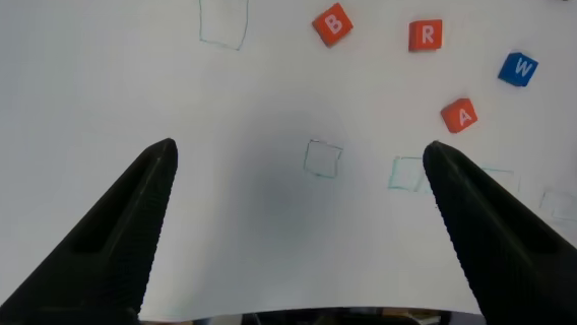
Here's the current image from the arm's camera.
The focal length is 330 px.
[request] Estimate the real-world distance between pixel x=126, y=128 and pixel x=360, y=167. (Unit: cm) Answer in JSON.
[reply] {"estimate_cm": 26.0}
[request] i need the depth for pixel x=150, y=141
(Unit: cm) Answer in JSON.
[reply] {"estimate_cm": 33.3}
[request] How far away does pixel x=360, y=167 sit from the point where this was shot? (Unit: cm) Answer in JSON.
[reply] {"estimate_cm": 39.0}
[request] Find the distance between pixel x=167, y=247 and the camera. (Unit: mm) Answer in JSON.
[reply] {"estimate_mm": 364}
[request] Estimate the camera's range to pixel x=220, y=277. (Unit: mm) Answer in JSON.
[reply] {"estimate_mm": 386}
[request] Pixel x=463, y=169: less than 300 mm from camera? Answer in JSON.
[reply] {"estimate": true}
